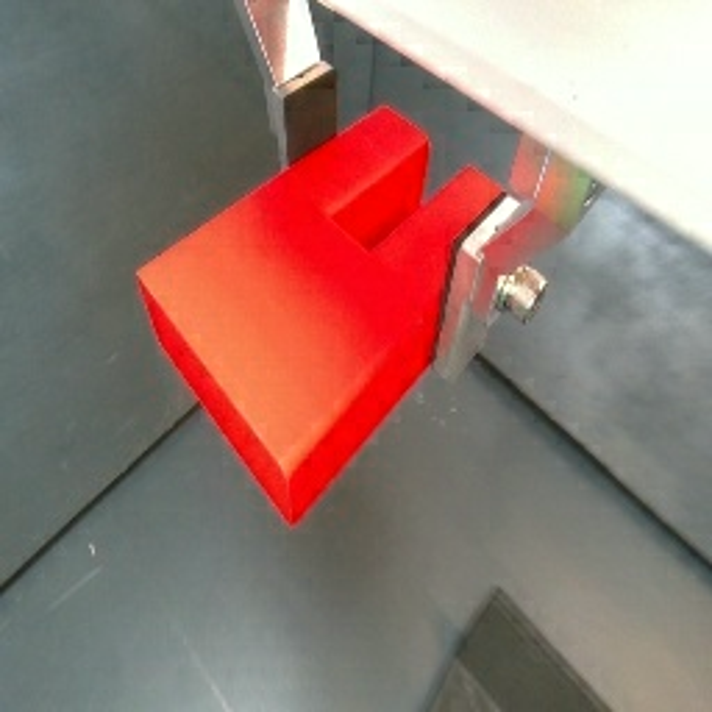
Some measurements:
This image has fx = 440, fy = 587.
Question: Which is closest to the camera between pixel column 635, row 577 and pixel column 20, row 332? Answer in JSON.
Answer: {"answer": "pixel column 20, row 332"}

Question: distance camera pixel column 668, row 396
I need it in centimetres. Answer in JSON.
Answer: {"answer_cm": 28.9}

Question: Need depth of pixel column 591, row 346 from the camera. I need it in centimetres. Answer in JSON.
Answer: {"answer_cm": 30.9}

Question: Pixel column 413, row 543 is how far from the camera (centimetres)? Answer in JSON.
Answer: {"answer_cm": 28.1}

Question: What's the distance to pixel column 37, row 674 from the camera position (centimetres)? Answer in JSON.
Answer: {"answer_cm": 23.5}

Question: At what distance from the camera does pixel column 707, row 493 appear (centimetres)? Answer in JSON.
Answer: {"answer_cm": 28.1}

